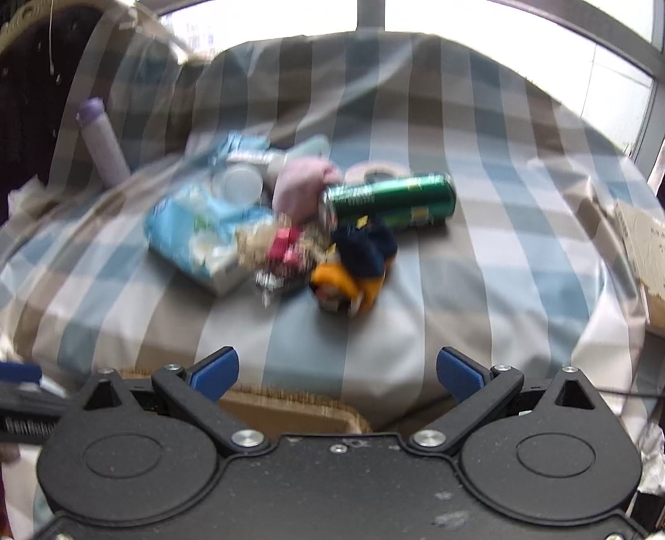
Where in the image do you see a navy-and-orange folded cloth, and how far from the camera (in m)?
(353, 266), 0.230 m

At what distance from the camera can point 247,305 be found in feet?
0.867

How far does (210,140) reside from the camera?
1.676 feet

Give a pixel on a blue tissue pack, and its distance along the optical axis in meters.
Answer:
[199, 232], 0.261 meters

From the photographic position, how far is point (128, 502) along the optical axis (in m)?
0.034

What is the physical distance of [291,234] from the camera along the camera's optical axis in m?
0.272

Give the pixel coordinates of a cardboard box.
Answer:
[644,253]

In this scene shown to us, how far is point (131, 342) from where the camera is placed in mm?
240

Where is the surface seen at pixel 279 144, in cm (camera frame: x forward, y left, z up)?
(47.2, 9.7, 21.3)

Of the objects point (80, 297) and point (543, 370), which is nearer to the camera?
point (543, 370)

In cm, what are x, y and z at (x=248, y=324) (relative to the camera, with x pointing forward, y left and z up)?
(25.2, 7.6, -4.2)

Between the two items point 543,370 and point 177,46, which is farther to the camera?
point 177,46

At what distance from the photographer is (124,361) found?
23.0cm

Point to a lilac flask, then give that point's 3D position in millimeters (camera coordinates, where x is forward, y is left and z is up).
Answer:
(104, 141), at (419, 442, 252)

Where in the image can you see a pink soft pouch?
(303, 182)

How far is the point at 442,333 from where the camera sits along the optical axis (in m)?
0.240

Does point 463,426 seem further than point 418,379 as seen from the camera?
No

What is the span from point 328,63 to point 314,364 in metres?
0.516

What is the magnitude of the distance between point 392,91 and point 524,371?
0.473 metres

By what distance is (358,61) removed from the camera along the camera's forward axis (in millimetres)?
469

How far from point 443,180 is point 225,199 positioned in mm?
228

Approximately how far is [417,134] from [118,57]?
0.623 metres

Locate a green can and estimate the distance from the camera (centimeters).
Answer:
[390, 199], 29.5 centimeters
